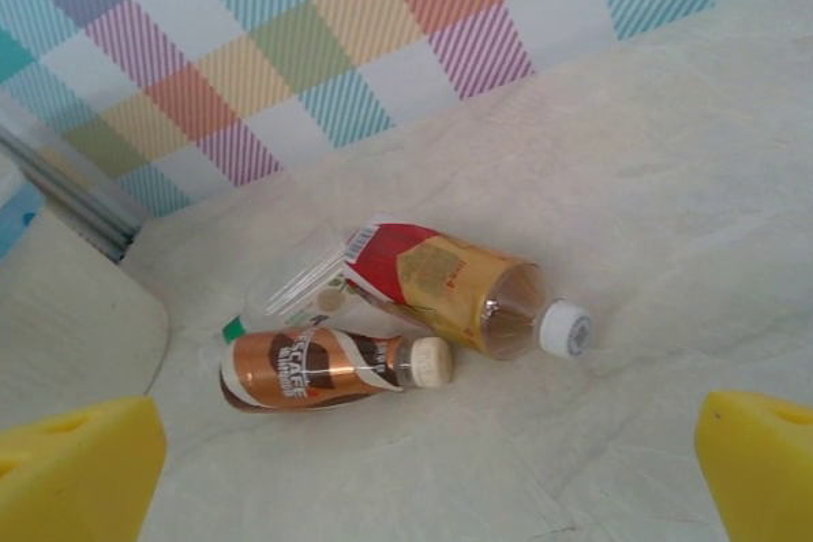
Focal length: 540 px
If you subtract the horizontal image position of the brown-labelled bottle at pixel (296, 367) from that of the white cap at pixel (566, 325), measured from the left edge, is the result positive?
Yes.
A cursor meant for the white cap at pixel (566, 325) was placed on the brown-labelled bottle at pixel (296, 367) by mistake. Which direction, as seen in this photo, corrects it: right or left?
Right.
